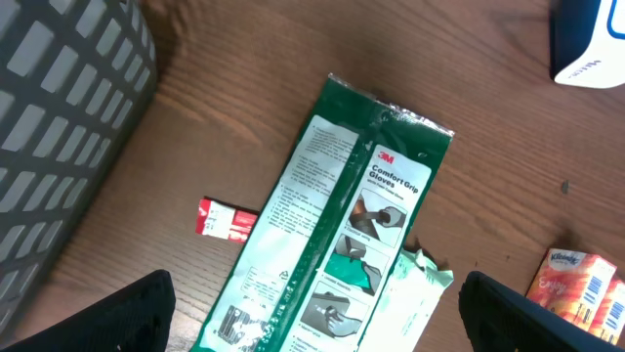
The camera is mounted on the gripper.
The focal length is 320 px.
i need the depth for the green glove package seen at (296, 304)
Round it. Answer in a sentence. The range from the camera to the green glove package seen at (296, 304) is 0.28 metres.
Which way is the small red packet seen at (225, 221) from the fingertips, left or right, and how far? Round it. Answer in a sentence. The left/right gap between the gripper fingers and the small red packet seen at (225, 221) measures 0.09 metres left.
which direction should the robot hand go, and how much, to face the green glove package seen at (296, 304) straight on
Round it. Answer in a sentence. Before approaching the green glove package seen at (296, 304), the arm must first move 0.02 metres left and 0.16 metres down.
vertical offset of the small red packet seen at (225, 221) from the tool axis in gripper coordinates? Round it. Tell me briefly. It's 0.10 metres down in the gripper's frame.
